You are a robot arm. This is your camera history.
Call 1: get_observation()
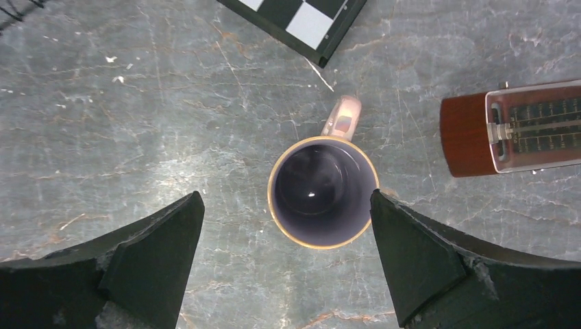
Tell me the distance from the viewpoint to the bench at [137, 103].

Roughly 0.335 metres from the viewpoint.

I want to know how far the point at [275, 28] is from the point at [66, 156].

I'd say 0.276 metres.

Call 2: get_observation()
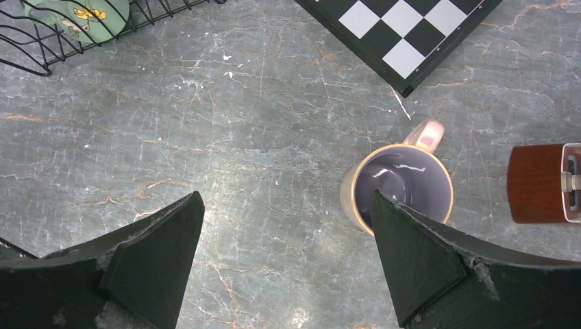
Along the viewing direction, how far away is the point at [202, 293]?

0.371 metres.

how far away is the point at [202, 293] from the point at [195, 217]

Best guess: 0.278 metres.

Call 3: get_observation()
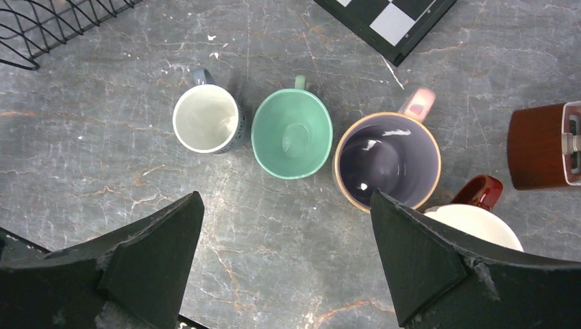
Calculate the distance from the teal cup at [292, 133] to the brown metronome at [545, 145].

Estimated: 0.262 metres.

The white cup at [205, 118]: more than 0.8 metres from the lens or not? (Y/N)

N

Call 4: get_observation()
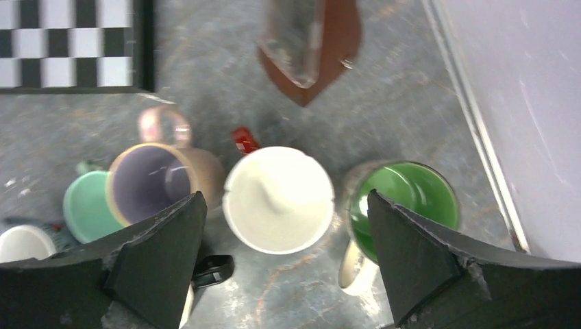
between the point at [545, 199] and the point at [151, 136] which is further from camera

The point at [545, 199] is more distant.

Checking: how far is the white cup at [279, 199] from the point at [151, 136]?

0.156 metres

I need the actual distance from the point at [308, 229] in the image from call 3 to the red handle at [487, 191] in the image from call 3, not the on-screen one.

It's about 0.193 metres.

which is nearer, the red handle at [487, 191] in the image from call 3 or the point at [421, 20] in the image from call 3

The red handle at [487, 191] in the image from call 3 is nearer the lens.

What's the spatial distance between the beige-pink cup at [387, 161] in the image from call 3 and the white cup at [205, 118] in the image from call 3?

Estimated: 0.218 metres.

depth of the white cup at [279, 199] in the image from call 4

0.355 metres from the camera.

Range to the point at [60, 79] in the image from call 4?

It's 0.361 metres away.

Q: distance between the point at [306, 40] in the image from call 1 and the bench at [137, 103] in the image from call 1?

0.202 metres

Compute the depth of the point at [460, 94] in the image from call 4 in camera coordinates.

Roughly 0.375 metres.

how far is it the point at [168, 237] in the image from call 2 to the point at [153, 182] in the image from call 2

Roughly 0.316 metres in a straight line.

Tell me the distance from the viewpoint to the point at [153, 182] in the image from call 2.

The depth is 0.391 metres.

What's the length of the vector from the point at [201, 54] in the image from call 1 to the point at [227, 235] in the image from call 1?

I get 0.209 metres.

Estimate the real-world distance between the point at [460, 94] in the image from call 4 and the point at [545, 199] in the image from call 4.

Somewhere around 0.159 metres.

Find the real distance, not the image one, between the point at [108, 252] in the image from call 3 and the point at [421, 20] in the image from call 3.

Approximately 0.362 metres.

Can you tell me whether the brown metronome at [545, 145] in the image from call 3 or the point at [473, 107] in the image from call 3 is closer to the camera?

The brown metronome at [545, 145] in the image from call 3 is the nearer one.

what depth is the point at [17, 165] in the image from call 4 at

I'd say 0.405 metres.

